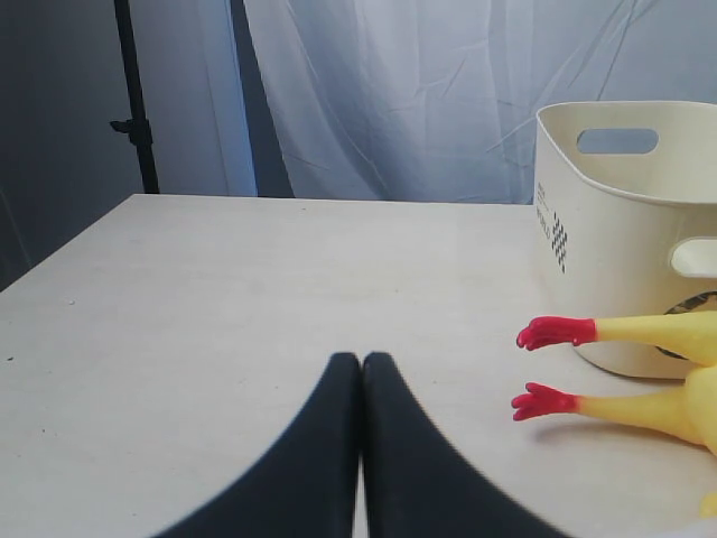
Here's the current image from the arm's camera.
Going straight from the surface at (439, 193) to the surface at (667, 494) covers 0.602 metres.
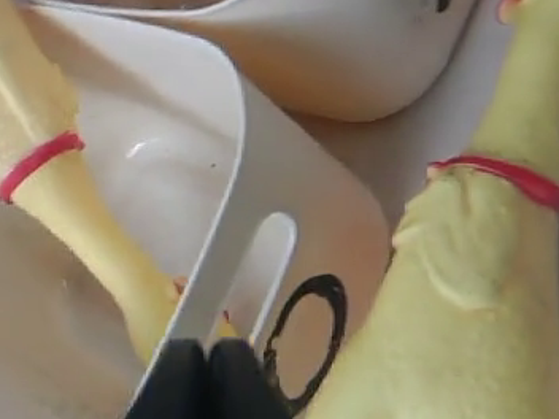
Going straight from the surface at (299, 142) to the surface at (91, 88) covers 0.182 metres.
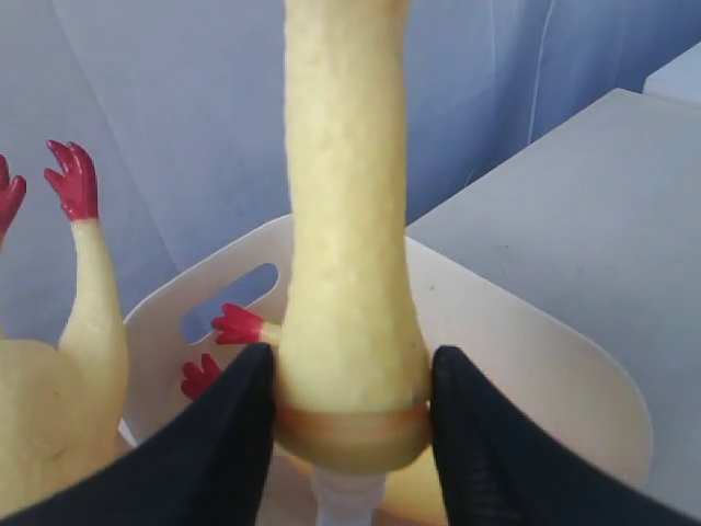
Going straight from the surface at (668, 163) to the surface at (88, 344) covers 0.605 metres.
